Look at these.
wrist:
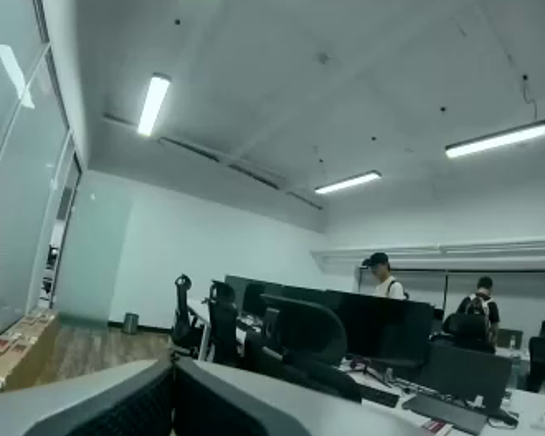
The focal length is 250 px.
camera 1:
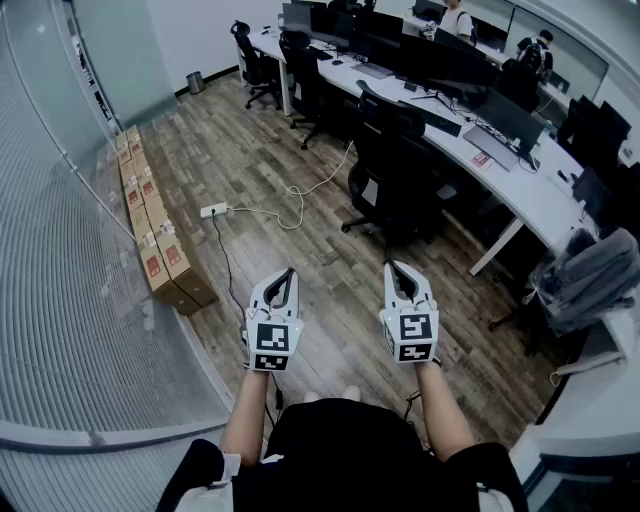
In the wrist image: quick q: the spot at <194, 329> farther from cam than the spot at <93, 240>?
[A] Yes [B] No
[B]
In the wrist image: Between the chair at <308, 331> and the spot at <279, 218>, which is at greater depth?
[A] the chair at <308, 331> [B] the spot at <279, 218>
[B]
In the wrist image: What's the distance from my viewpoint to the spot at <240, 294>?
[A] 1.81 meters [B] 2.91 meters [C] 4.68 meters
[B]
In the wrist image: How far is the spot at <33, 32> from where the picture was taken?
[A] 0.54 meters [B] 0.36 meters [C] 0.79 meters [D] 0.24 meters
[C]
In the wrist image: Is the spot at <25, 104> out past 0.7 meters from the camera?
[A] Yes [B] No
[A]
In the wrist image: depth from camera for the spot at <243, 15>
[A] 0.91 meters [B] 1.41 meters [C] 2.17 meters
[C]
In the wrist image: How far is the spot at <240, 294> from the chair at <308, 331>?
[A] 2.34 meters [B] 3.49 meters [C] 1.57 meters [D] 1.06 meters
[A]
